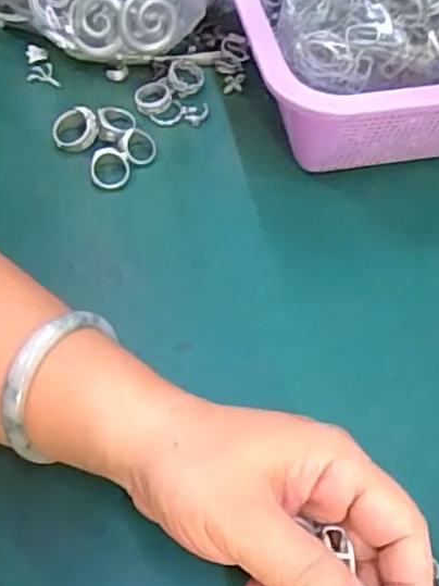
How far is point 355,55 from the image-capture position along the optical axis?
1.197 feet

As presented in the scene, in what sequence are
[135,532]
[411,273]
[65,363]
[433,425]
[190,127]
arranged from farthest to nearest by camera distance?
[190,127], [411,273], [433,425], [135,532], [65,363]

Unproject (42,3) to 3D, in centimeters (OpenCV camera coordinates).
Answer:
(-11.3, -18.5, 42.7)

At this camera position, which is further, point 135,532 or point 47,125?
point 47,125

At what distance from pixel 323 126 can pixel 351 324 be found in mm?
105

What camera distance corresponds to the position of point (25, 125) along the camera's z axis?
16.32 inches

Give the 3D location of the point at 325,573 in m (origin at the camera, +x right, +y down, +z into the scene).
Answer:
(0.033, 0.087, 0.201)

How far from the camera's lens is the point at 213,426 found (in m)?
0.234

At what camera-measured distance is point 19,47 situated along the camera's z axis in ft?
1.509

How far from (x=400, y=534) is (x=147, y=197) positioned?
24.7 cm

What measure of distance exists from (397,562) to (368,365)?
0.139m

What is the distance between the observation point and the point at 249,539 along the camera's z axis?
0.206 m

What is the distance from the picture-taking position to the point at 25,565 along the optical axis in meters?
0.279

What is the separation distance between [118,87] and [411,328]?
24.4 cm

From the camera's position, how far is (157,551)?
285 mm

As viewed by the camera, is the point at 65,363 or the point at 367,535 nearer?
the point at 367,535

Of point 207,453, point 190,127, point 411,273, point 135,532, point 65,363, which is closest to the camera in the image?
point 207,453

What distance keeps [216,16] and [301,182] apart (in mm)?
158

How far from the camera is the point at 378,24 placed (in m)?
0.352

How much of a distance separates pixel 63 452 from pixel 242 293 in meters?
0.144

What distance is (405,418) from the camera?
0.332 metres

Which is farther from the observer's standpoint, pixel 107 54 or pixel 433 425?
pixel 107 54

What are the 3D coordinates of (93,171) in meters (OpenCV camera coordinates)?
(-0.076, -0.073, 0.396)
